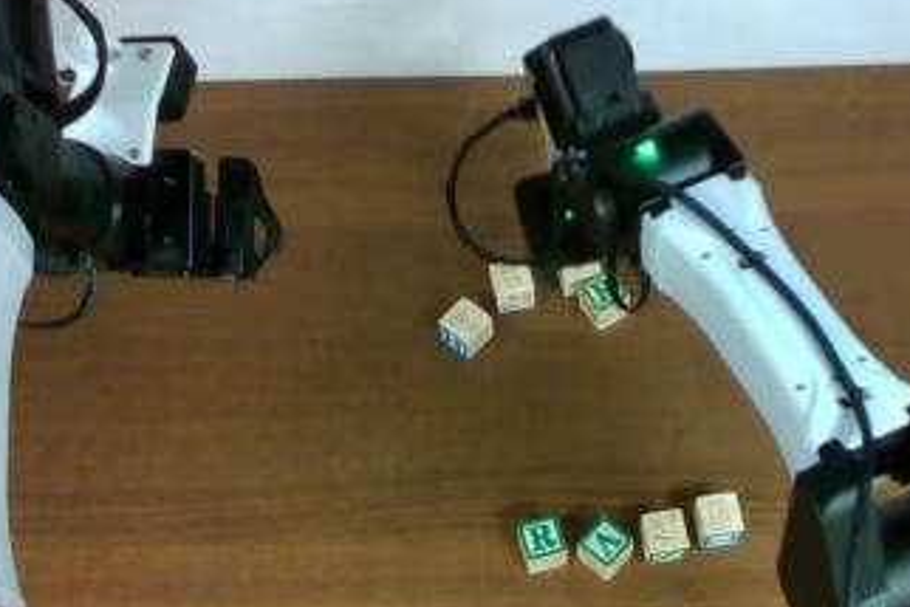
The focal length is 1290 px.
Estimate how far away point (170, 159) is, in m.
0.688
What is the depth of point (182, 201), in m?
0.687
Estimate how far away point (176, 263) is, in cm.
68.9
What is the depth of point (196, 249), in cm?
69.0
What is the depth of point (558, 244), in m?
0.871
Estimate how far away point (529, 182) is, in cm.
86.3
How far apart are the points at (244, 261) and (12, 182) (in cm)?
17.4
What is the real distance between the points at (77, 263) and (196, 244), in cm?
7.2
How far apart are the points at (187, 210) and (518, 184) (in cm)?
25.1
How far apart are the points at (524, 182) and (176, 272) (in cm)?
26.2
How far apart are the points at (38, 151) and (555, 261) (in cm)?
38.8
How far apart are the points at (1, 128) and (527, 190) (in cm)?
39.6
